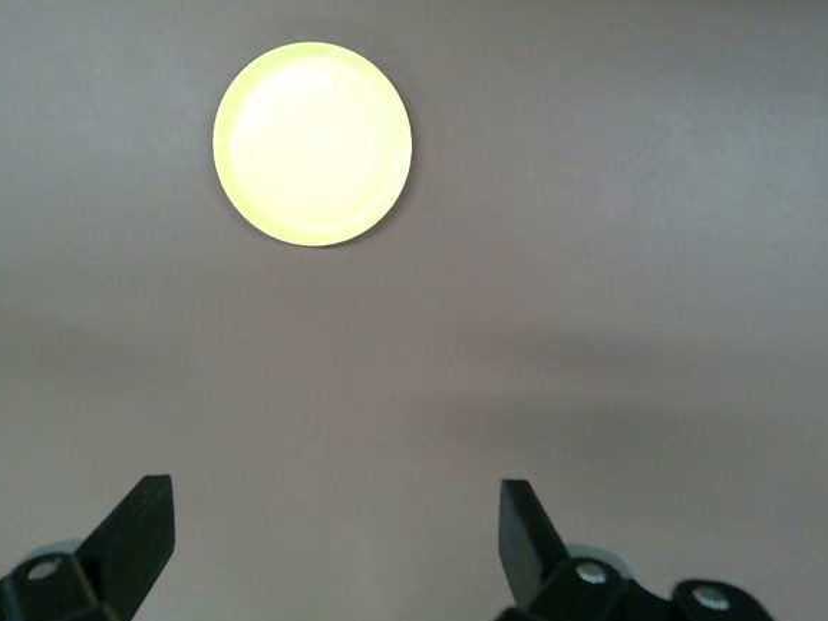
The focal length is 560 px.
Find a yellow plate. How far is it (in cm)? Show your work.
Pixel: (310, 128)
Opposite edges: (312, 43), (312, 244)
Span in the image = 244 - 43 = 201 px
Actual span ≈ 18.6 cm
Distance from the camera = focal length · actual span / span in the image = 560 · 18.6 / 201 = 51.8 cm
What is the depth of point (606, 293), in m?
0.552
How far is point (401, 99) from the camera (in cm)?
51.7
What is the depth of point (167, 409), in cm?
57.7
